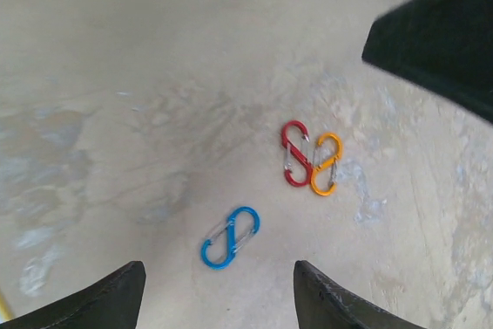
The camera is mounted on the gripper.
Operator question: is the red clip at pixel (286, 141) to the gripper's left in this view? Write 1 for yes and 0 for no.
0
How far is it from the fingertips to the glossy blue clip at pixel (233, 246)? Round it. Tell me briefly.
It measures 9cm.
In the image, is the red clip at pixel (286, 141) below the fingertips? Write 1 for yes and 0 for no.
0.
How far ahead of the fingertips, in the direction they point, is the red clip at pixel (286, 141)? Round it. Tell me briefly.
Approximately 13cm.
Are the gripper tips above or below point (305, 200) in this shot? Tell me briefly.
The gripper tips appear below point (305, 200) in the shot.
